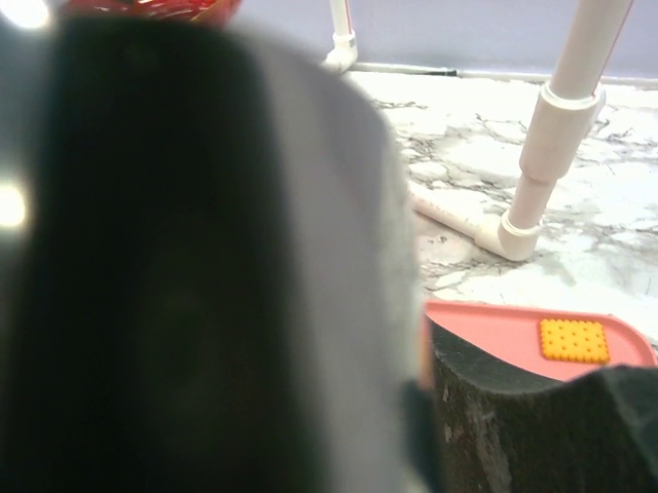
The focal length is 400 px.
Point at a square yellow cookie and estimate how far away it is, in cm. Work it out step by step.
Location: (577, 341)
Opposite edges: (573, 360), (575, 320)
Size in the image = sqrt((575 - 573)^2 + (360 - 320)^2) = 40 px
True size: about 3.3 cm
Distance from the camera = focal length * true size / size in the image = 400 * 3.3 / 40 = 33.0 cm
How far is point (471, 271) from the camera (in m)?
0.380
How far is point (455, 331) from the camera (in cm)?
34.4
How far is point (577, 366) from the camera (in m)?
0.311
